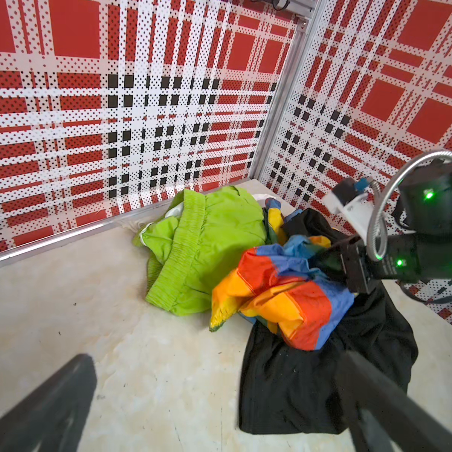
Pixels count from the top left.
**Question:** The cloth located at column 196, row 242 sideways from the fingers: how far in mm? No need to be exact.
**Answer:** Should be 29 mm left.

**Question:** How much reach is still needed along the approach axis to get level with the cloth located at column 196, row 242 in mm? No need to be exact.
**Answer:** I'd say 343 mm.

